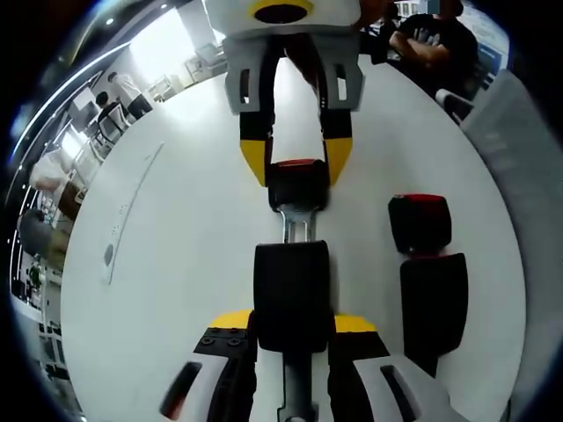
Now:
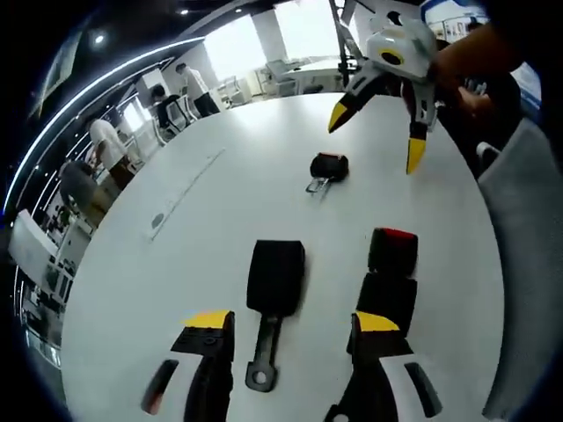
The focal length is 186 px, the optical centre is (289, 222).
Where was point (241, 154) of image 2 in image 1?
[185, 142]
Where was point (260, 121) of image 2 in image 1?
[200, 102]
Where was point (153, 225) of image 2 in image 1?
[106, 262]
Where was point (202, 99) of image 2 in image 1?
[135, 104]
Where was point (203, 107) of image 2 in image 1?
[137, 111]
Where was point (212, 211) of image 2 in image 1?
[166, 225]
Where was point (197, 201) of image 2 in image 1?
[145, 217]
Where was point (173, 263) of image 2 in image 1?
[142, 310]
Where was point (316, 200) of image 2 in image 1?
hidden
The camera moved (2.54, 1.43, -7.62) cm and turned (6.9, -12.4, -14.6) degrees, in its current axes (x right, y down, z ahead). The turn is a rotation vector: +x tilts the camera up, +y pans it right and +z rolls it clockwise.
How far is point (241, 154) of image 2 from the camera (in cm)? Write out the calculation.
Same point in image 1: (185, 142)
Lens distortion: too large to triangulate
Depth by eye ≈ 38.8 cm
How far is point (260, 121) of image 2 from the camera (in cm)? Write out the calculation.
Same point in image 1: (200, 102)
Lens distortion: too large to triangulate
Depth by eye ≈ 49.8 cm
